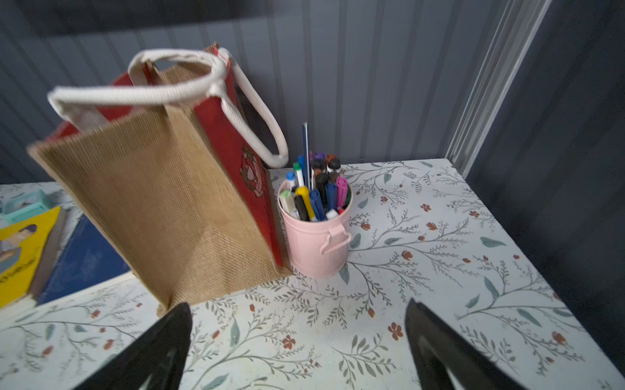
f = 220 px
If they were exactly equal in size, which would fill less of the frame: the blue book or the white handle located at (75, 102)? the blue book
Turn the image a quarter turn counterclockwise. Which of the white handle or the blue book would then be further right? the blue book
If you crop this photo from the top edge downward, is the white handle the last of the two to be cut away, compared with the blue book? no
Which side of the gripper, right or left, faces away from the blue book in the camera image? right
